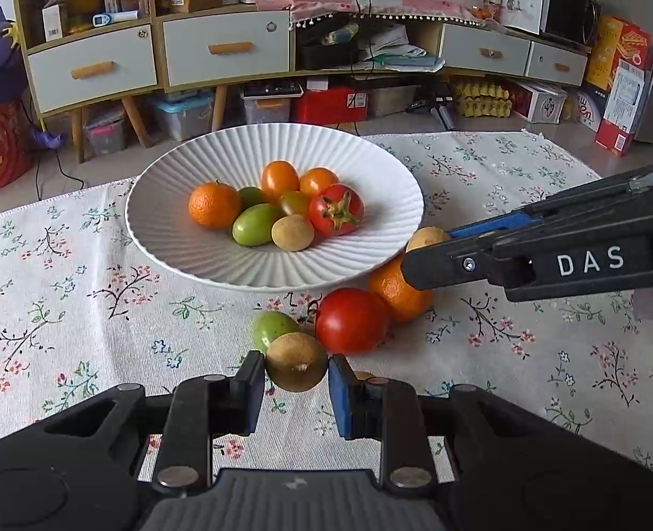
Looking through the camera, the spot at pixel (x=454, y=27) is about 112.7 cm away.
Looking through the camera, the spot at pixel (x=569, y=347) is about 23.3 cm away.
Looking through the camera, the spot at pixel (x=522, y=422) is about 7.8 cm away.
